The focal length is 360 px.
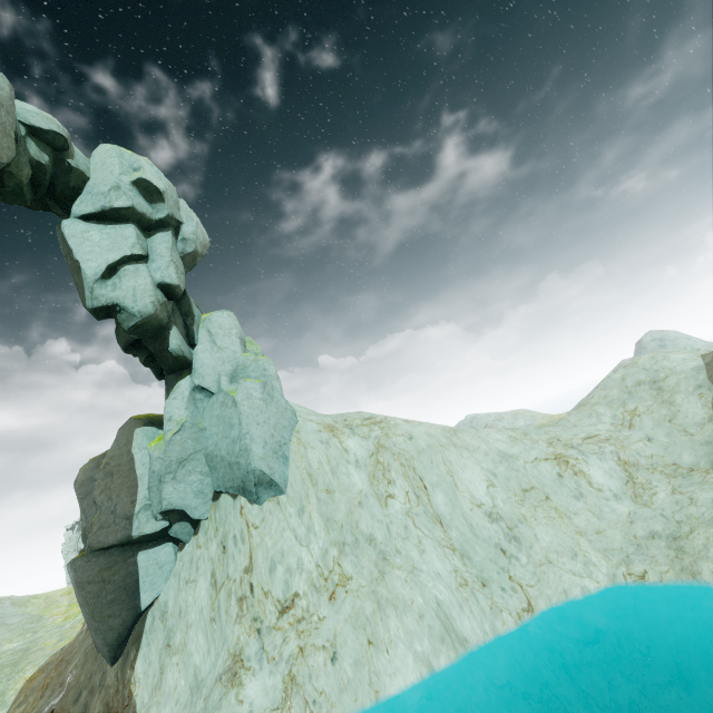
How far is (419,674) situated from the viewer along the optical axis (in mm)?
12617

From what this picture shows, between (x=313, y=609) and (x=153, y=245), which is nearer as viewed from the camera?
(x=313, y=609)

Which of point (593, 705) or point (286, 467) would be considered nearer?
point (593, 705)

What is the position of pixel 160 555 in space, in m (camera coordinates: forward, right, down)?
(18.44, -10.11, 10.28)

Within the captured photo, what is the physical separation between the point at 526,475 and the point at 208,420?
16726 millimetres

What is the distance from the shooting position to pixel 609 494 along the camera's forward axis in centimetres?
1652

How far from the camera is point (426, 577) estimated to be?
14.8 meters

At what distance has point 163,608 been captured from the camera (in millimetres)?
17438

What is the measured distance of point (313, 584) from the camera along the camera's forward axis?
50.9 ft

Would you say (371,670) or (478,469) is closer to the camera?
(371,670)

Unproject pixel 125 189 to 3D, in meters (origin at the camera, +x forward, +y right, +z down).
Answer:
(17.59, -11.41, -8.22)

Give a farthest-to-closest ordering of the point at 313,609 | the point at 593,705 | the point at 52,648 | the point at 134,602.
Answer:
the point at 52,648 > the point at 134,602 > the point at 313,609 > the point at 593,705

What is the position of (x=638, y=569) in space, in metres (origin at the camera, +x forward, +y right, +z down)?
(13.55, 10.73, 8.11)

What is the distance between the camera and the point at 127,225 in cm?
1770

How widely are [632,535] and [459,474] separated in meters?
7.23

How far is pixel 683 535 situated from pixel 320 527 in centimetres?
1455

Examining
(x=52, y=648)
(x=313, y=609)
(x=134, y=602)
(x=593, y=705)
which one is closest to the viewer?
(x=593, y=705)

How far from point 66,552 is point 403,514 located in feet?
214

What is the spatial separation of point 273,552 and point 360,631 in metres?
5.13

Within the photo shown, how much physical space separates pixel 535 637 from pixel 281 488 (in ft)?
39.6

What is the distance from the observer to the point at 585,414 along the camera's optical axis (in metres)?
21.2

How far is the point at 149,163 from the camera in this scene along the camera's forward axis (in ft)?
64.6

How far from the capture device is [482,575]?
1505 centimetres
